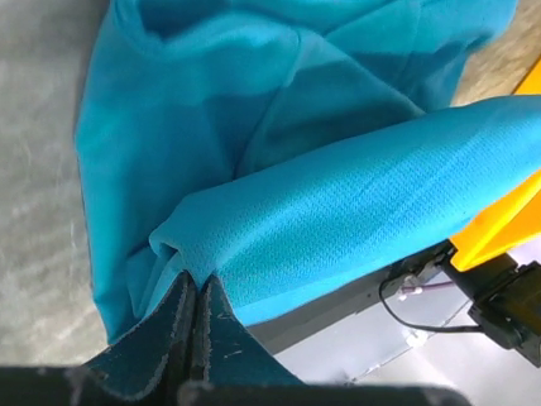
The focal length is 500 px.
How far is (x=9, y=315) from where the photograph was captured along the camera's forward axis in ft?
0.775

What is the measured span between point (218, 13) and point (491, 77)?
242 millimetres

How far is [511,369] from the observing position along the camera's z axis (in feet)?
3.582

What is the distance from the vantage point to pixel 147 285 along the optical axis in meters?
0.229

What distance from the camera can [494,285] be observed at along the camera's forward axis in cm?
53.5

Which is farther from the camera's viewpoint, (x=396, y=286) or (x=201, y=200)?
(x=396, y=286)

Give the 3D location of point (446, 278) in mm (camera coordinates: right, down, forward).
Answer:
(255, 111, 743)

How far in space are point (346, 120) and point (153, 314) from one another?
17.2 centimetres

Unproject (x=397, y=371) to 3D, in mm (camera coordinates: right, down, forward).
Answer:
(298, 397, 1181)

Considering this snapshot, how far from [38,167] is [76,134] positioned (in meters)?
0.021

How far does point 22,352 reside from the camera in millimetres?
265

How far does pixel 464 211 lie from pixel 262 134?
0.091m

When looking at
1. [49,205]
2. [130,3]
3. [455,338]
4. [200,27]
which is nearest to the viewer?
[130,3]

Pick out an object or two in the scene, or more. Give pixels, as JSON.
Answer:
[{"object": "teal cloth", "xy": [325, 134]}]

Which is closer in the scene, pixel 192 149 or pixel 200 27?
pixel 200 27

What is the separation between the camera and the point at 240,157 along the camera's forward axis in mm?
228

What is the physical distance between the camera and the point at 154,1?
0.162 metres

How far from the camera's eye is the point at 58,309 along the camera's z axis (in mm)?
256
